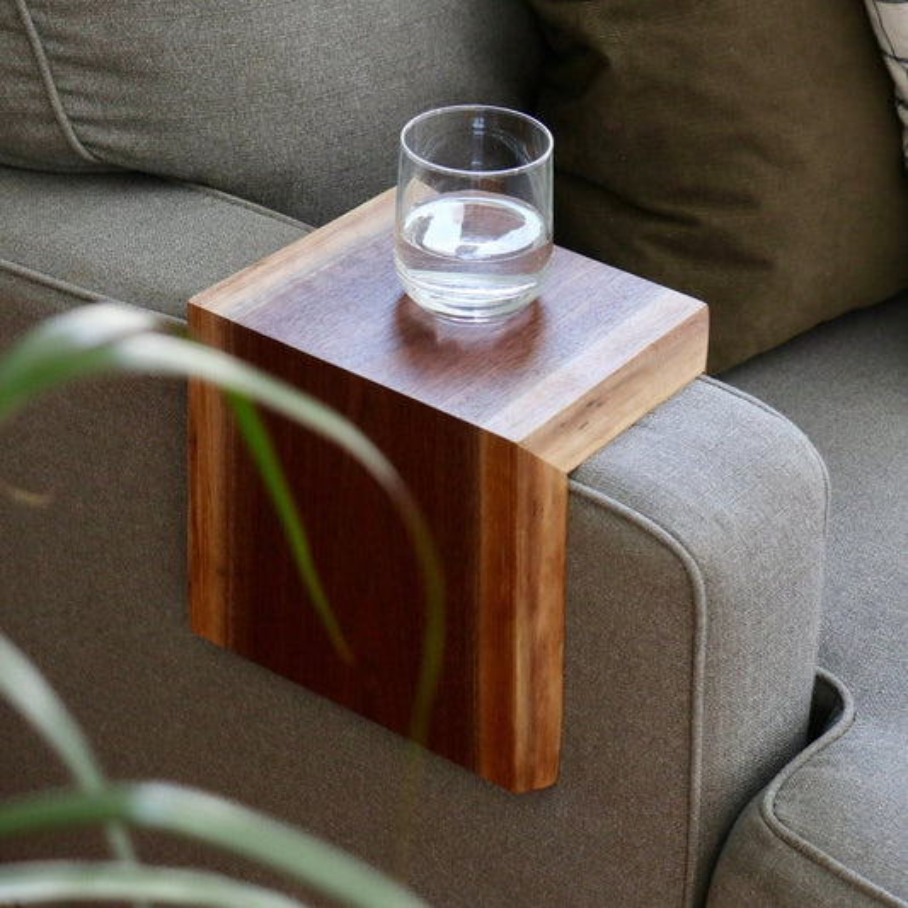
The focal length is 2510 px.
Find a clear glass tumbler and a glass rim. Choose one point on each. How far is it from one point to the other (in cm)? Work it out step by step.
Clear glass tumbler: pixel (474, 210), depth: about 122.8 cm
Glass rim: pixel (477, 109), depth: about 126.6 cm
Gap in the image plane: about 5.4 cm
Depth gap = 126.6 - 122.8 = 3.8 cm
Straight-line distance = sqrt(gap in the image plane^2 + depth gap^2) = sqrt(5.4^2 + 3.8^2) = 6.6 cm
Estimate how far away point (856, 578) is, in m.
1.358
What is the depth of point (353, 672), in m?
1.274
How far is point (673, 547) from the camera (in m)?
1.152
